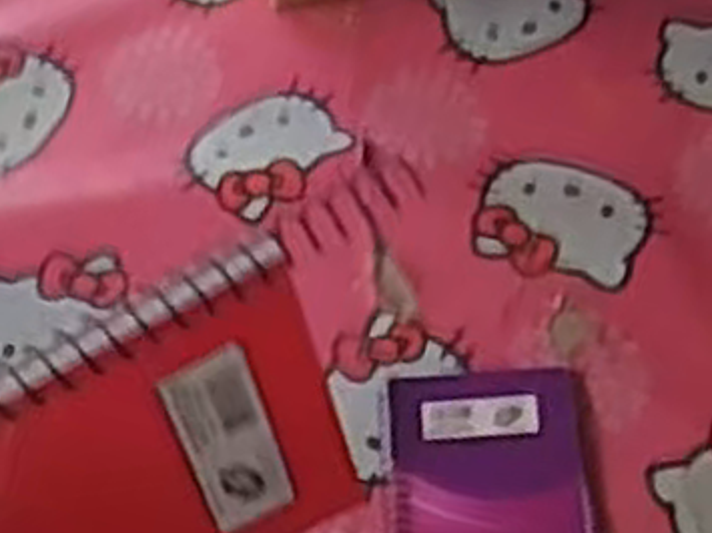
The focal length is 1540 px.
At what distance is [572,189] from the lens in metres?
0.749

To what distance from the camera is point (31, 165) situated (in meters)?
0.799

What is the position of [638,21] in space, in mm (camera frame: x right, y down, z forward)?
(147, -127, 812)

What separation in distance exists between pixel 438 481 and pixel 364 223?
151 mm

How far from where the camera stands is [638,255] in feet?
2.360

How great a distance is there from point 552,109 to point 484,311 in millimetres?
130

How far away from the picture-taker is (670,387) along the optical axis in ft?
2.210

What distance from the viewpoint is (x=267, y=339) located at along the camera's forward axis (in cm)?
32.5

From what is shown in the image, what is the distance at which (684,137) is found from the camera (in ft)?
2.503

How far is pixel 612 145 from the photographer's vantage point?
0.763 metres

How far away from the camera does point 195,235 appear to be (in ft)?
2.480

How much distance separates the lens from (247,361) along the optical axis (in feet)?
1.065

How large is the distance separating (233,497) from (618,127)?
0.470 m

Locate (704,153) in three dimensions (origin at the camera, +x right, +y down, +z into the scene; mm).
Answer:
(170, -55, 754)

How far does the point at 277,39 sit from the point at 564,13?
0.152m

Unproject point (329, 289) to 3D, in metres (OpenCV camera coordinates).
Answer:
(-0.012, 0.011, 0.723)
